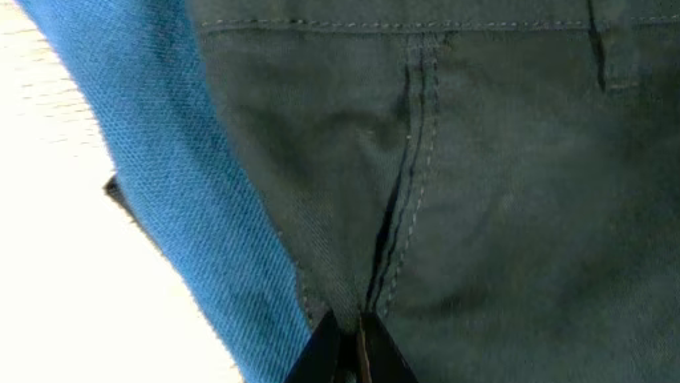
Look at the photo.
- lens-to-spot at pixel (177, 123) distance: 3.9 inches
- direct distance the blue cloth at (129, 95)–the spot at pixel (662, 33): 5.8 inches
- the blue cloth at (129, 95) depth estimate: 3.8 inches
